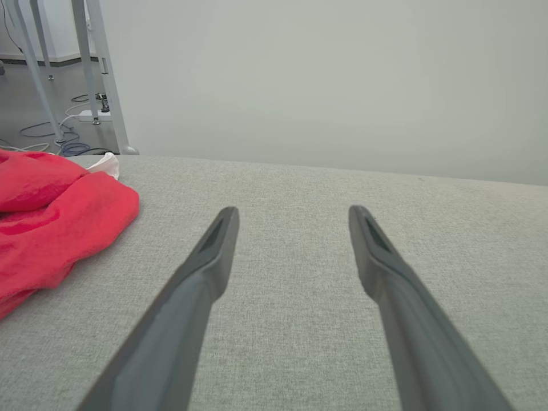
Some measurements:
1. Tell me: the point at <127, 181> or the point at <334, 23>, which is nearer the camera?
the point at <127, 181>
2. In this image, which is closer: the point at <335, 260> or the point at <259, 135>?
the point at <335, 260>
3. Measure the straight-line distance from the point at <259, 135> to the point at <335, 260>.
46.7 cm
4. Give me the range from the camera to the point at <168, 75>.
60.9 cm
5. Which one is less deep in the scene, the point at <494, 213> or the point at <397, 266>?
the point at <397, 266>
